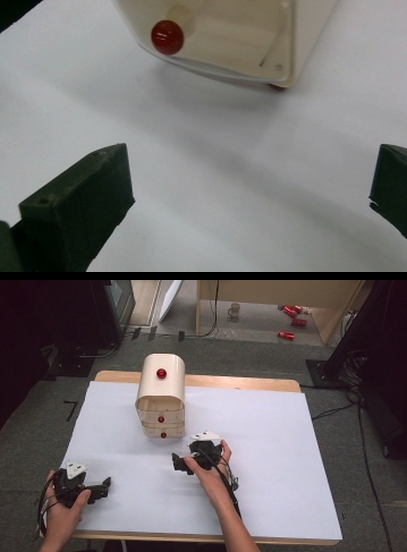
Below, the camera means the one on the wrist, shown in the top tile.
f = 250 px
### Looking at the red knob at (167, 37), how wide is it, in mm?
approx. 17 mm

